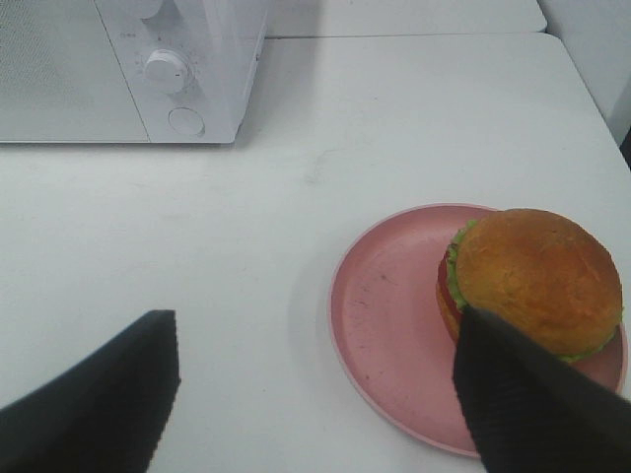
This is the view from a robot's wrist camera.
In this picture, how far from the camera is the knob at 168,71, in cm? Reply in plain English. From the lens, the knob at 168,71 is about 44.7 centimetres away.
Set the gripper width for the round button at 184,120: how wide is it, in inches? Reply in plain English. Edge to edge, the round button at 184,120 spans 1.4 inches.
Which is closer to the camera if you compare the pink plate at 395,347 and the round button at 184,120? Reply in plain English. The nearer to the camera, of the pink plate at 395,347 and the round button at 184,120, is the pink plate.
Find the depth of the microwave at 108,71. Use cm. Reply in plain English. In camera coordinates, the microwave at 108,71 has a depth of 47.2 centimetres.
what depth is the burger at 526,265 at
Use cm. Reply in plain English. From the lens, the burger at 526,265 is about 30.1 centimetres away.
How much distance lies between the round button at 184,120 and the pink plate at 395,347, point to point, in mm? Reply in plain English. The distance separating the round button at 184,120 and the pink plate at 395,347 is roughly 309 millimetres.
